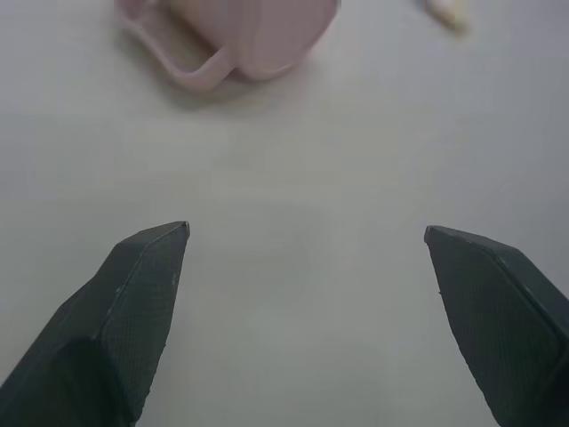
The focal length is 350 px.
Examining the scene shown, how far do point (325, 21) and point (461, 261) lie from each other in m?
0.165

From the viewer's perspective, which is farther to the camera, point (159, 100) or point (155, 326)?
point (159, 100)

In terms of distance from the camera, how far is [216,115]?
175 mm

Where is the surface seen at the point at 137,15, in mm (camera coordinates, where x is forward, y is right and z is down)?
(197, -84, -114)

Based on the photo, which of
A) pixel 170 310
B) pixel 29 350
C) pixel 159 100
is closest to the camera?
pixel 29 350

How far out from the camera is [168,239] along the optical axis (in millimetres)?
84

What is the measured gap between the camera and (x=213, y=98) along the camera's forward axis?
0.589ft

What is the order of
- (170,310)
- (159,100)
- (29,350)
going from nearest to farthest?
1. (29,350)
2. (170,310)
3. (159,100)

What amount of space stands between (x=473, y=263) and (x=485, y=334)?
1.5 centimetres

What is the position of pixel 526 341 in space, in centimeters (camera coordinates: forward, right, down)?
(6.0, 4.2, 2.2)

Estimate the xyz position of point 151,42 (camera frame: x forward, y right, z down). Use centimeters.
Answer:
(18.7, -7.2, -9.3)

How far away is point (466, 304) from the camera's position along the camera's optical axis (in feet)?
0.255

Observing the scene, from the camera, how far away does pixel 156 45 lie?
0.187 m

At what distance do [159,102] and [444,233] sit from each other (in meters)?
0.147

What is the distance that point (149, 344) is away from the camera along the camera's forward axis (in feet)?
0.233

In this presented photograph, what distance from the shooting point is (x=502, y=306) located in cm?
6.7

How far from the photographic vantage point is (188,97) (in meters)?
0.178

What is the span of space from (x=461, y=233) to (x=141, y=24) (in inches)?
7.86

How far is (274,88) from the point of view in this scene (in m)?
0.188

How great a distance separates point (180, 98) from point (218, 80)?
22 mm

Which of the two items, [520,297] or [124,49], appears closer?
[520,297]
